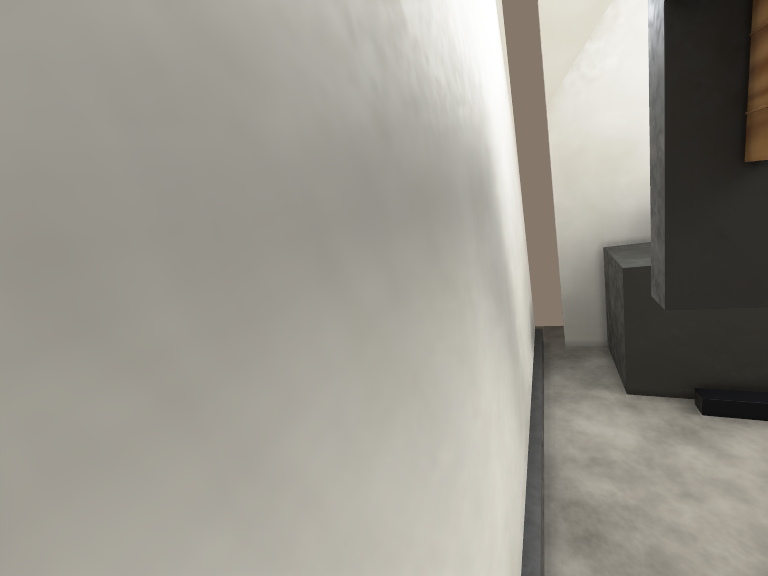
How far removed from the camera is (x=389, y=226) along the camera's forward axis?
245 millimetres

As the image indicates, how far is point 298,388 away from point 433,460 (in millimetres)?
201

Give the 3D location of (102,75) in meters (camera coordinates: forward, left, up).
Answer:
(0.089, 0.082, 0.062)

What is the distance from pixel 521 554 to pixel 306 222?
0.933m

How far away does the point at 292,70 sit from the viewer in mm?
160

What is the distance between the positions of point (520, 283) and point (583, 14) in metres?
1.228

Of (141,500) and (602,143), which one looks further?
(602,143)

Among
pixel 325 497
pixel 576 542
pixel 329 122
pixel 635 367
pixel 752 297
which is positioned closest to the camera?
pixel 325 497

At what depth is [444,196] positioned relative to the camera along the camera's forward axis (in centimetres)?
38.6

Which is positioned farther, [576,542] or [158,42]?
[576,542]

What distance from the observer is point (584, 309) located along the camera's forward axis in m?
1.678

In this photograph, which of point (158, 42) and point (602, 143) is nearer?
point (158, 42)

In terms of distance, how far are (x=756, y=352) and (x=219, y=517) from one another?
167.4 centimetres

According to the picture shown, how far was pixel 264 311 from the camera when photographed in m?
0.133

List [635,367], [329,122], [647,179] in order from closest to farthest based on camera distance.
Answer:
[329,122] → [635,367] → [647,179]

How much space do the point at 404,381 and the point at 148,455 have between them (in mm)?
180

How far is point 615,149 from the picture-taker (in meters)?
1.431

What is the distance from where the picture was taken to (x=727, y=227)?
0.590m

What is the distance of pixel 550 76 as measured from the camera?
1.459 meters

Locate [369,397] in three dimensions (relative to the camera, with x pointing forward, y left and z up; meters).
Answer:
(0.201, 0.009, -0.071)

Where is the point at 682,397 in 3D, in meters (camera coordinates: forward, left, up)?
(1.212, -1.173, -0.430)

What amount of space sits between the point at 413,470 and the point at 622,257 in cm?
147.8

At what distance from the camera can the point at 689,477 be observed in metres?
0.913
